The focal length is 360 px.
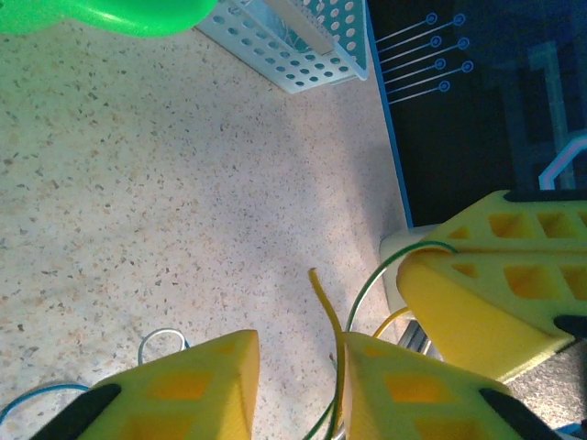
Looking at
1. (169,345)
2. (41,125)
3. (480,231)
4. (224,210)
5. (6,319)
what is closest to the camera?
(480,231)

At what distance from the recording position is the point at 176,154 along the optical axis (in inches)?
9.45

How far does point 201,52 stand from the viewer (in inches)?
10.64

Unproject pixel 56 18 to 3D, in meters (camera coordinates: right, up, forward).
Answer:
(-0.104, 0.088, 0.154)

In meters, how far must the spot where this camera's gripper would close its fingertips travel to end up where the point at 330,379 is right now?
0.298

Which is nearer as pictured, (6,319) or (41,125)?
(6,319)

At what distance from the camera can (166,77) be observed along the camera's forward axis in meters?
0.241

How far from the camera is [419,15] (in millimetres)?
586

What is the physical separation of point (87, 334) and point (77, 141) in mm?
101

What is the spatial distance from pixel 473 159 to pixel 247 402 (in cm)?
61.7

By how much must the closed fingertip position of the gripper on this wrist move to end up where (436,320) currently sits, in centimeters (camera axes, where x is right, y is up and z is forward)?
(3.8, 0.6, 0.5)

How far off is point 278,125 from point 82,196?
0.650ft

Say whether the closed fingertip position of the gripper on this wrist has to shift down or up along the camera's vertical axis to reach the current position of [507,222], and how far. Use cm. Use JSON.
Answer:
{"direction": "up", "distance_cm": 3.3}

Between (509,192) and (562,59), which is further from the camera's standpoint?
(562,59)

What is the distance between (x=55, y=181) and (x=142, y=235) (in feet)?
0.177

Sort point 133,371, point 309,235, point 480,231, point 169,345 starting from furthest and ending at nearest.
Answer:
point 309,235 > point 169,345 > point 480,231 > point 133,371

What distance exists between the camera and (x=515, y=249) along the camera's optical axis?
0.307ft

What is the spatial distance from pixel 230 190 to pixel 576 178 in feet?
1.752

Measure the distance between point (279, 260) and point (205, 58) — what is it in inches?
6.89

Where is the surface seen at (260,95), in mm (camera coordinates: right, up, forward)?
(-30, 113, 325)

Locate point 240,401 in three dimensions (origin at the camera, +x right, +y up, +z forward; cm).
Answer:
(-1.0, -3.6, 7.0)

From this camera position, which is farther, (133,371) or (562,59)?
(562,59)

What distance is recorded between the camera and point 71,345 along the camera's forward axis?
0.174 metres

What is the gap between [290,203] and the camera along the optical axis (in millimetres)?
341

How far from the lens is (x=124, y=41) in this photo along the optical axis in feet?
0.715

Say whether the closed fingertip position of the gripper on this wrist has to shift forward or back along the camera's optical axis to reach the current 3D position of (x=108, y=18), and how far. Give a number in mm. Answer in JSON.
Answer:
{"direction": "forward", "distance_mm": 17}

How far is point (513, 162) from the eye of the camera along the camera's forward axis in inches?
22.21
